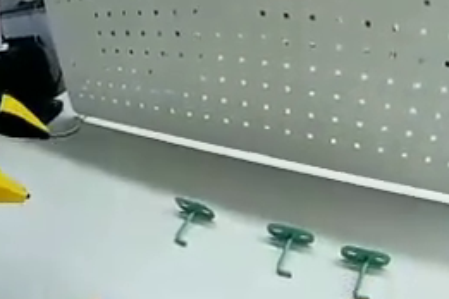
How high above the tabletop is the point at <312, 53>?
~141 mm

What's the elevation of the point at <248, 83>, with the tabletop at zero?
~100 mm

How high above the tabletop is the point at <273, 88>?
~99 mm

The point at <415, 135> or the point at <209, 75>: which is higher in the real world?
The point at <209, 75>

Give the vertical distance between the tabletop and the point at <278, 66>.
~123 mm

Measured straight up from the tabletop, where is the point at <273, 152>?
~17 mm

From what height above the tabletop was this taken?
~256 mm

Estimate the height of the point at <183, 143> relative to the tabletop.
~0 mm

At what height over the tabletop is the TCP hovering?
~141 mm

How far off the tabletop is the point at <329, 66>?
~130 mm

